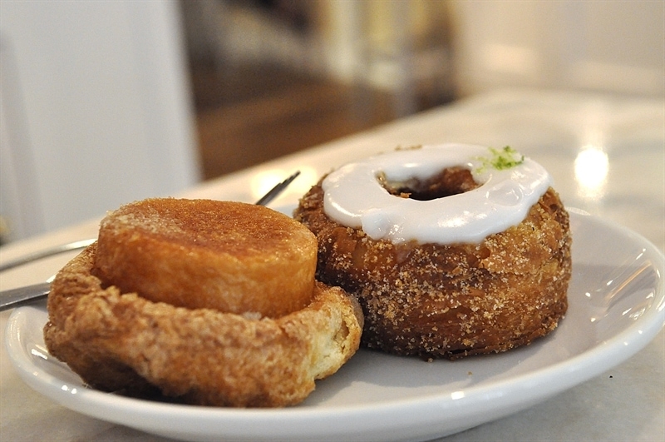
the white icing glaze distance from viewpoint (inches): 14
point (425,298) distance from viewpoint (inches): 14
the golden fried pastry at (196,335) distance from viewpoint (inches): 12
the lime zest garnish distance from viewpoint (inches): 15
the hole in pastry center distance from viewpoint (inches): 16
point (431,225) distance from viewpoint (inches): 14
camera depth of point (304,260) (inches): 13
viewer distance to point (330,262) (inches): 14
